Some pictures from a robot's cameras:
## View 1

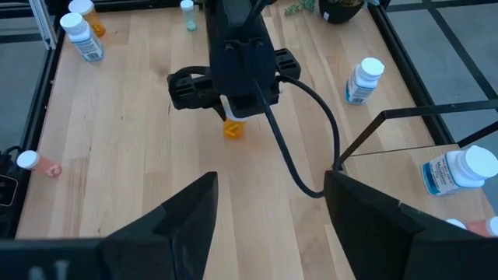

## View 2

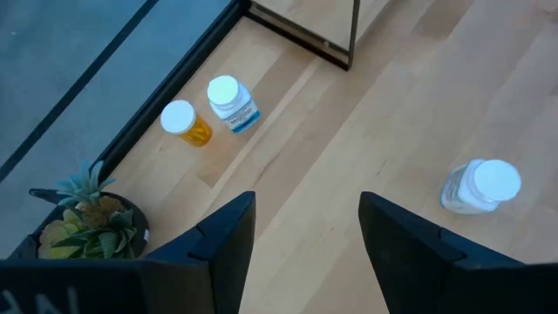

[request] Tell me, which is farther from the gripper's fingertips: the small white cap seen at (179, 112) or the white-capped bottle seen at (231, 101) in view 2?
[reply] the small white cap
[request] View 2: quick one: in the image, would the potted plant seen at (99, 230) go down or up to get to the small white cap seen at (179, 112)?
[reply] up
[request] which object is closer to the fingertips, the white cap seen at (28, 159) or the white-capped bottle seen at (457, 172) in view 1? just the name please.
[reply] the white-capped bottle
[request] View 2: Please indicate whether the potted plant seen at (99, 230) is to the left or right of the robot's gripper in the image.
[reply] left
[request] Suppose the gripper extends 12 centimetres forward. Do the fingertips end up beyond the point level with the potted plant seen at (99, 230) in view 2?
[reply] no
